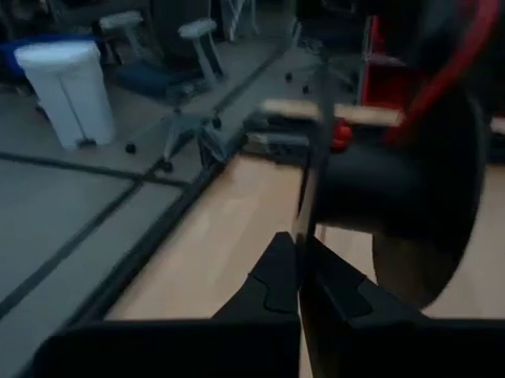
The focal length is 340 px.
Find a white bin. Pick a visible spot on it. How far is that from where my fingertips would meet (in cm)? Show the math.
Where the fingertips would meet: at (300, 251), depth ≈ 11.0 cm
White bin: at (60, 63), depth ≈ 192.5 cm
Forward = object depth - fingertip depth = 192.5 - 11.0 = 181.5 cm
Right of the fingertips ≈ -120.3 cm
Down from the fingertips ≈ -75.4 cm
Distance = √(forward² + right² + down²) = √(181.5² + (-120.3)² + (-75.4)²) = 230.4 cm
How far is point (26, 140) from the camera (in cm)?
238.6
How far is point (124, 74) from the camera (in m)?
1.92
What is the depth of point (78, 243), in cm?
151.7
